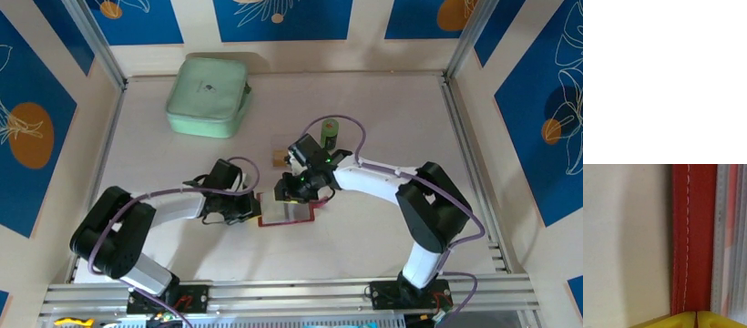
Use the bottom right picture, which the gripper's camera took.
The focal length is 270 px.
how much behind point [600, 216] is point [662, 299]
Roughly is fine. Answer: 2 cm
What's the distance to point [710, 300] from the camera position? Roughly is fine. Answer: 9 cm
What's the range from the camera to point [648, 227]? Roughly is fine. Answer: 7 cm
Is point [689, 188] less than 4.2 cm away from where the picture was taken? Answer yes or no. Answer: No
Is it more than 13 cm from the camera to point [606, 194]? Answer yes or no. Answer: No
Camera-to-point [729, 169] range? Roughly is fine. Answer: 7 cm
